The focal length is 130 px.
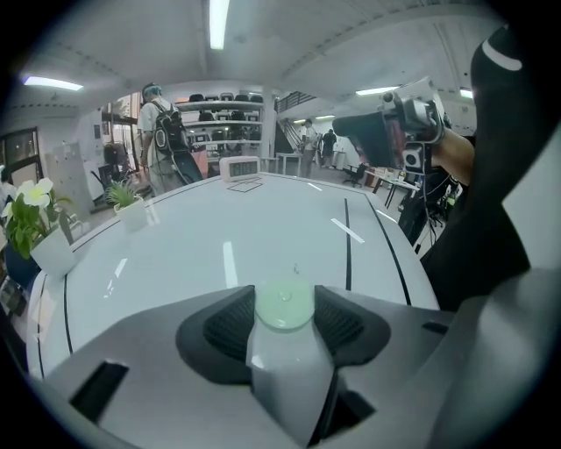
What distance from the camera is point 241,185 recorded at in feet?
1.280

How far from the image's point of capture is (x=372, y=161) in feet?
0.610

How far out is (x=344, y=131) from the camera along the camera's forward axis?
0.159 metres

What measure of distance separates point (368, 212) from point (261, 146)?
340.8 cm

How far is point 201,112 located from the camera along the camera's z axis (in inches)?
87.64

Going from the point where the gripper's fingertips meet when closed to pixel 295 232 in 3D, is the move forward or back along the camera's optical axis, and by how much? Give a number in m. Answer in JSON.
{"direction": "forward", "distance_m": 0.089}

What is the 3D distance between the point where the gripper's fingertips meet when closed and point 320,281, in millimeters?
36

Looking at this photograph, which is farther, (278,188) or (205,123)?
(205,123)

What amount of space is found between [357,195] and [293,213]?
0.280 m

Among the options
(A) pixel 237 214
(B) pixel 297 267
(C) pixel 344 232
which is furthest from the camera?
(A) pixel 237 214

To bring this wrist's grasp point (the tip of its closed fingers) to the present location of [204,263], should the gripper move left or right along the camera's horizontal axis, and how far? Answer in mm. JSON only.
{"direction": "left", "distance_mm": 97}

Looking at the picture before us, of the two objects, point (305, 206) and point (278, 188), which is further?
point (278, 188)

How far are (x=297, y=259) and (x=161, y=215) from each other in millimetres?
275

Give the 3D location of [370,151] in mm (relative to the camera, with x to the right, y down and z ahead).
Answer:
(142, -117, 175)

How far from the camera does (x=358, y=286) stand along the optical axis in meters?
0.122

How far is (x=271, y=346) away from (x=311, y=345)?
0.032m

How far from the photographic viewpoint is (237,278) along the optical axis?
0.125m

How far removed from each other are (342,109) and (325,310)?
233.65 inches

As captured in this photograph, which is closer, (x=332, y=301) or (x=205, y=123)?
(x=332, y=301)

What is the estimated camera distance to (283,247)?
0.169 m

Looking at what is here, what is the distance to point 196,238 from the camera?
169 mm

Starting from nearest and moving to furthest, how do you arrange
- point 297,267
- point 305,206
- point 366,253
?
point 297,267 → point 366,253 → point 305,206

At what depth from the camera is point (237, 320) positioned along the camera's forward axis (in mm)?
69

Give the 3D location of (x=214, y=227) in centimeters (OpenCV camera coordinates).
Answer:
(-10.8, 0.6, 19.6)

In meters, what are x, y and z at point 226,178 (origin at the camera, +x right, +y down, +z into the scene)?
(-0.182, -0.147, 0.400)

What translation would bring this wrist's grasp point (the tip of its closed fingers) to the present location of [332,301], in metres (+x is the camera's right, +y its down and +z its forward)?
(0.023, -0.005, -0.038)

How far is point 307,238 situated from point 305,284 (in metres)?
0.091
